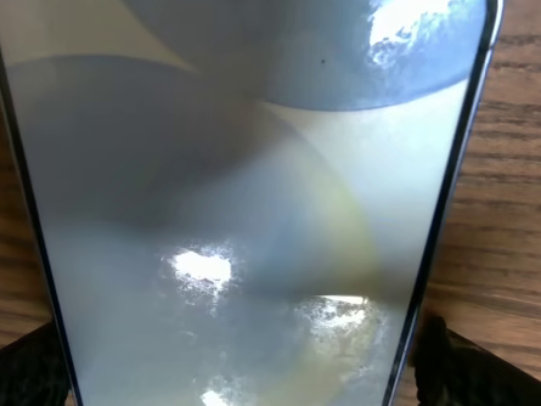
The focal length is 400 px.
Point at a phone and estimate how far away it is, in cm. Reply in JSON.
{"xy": [240, 117], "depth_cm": 6.2}
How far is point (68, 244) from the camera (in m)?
0.074
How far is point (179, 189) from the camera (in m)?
0.068
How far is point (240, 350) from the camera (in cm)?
8.4
